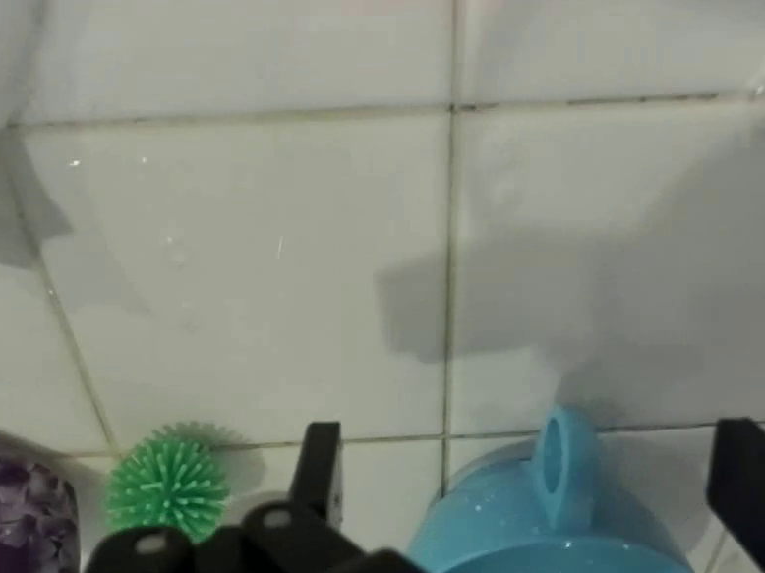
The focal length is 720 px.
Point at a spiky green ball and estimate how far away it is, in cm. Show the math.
Position in the image: (166, 487)
Edges: (109, 477), (226, 496)
Apparent span = √((226 − 109)² + (496 − 477)²) = 119 px
True span ≈ 3.6 cm
Distance from the camera = focal length × true span ÷ apparent span = 720 × 3.6 ÷ 119 = 21.8 cm
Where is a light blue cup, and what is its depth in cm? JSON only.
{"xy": [492, 515], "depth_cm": 22.4}
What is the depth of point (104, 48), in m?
0.163
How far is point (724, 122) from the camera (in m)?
0.177
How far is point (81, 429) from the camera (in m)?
0.240
